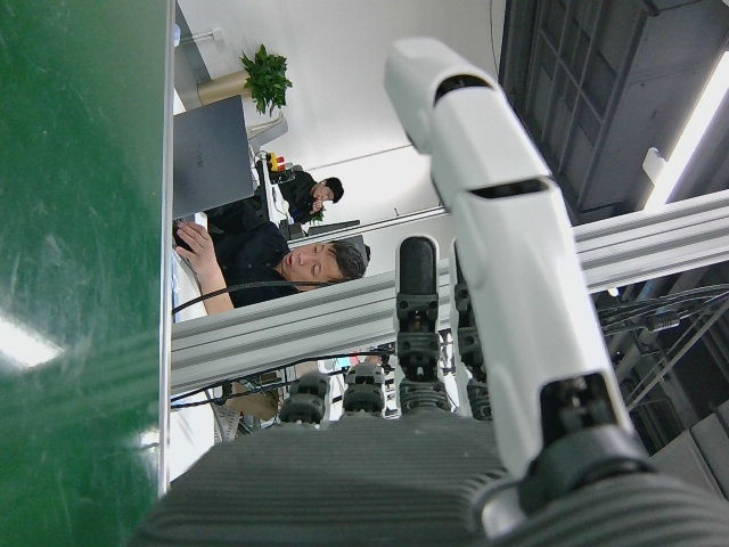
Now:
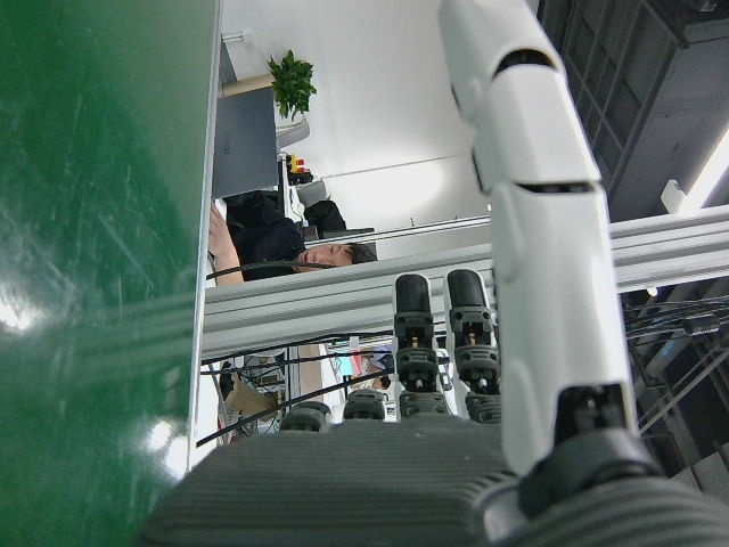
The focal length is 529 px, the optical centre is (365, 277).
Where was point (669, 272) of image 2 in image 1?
[632, 272]
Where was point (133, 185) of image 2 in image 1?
[83, 266]
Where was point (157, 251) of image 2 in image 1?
[115, 323]
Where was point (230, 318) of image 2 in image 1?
[208, 351]
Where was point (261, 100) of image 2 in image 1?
[231, 110]
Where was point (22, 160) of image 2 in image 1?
out of view
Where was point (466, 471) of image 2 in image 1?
on the gripper
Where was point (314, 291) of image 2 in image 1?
[289, 317]
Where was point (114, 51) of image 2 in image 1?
[51, 138]
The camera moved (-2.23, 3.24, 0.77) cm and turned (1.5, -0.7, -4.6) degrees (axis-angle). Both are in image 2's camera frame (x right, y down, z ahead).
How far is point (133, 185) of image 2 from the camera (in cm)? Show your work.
Same point in image 1: (83, 266)
Lens distortion: small
Corrected for the turn = (83, 266) rotated by (-1.5, 0.7, 4.6) degrees = (93, 258)
Disparity in y = 258 − 185 = 73 px
Pixels from centre = 258 − 277 = -19 px
Depth = (focal length × move down − pixels from centre × move ahead) ÷ disparity = (529 × 3.24 − (-19) × 0.77) ÷ 73 = (1713.96 − (-14.63)) ÷ 73 = 1728.59 ÷ 73 = 23.7 cm
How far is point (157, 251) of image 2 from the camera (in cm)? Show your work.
Same point in image 1: (115, 323)
Lens distortion: small
Corrected for the turn = (115, 323) rotated by (-1.5, 0.7, 4.6) degrees = (119, 317)
Disparity in y = 317 − 251 = 66 px
Pixels from centre = 317 − 277 = 40 px
Depth = (focal length × move down − pixels from centre × move ahead) ÷ disparity = (529 × 3.24 − 40 × 0.77) ÷ 66 = (1713.96 − 30.8) ÷ 66 = 1683.16 ÷ 66 = 25.5 cm
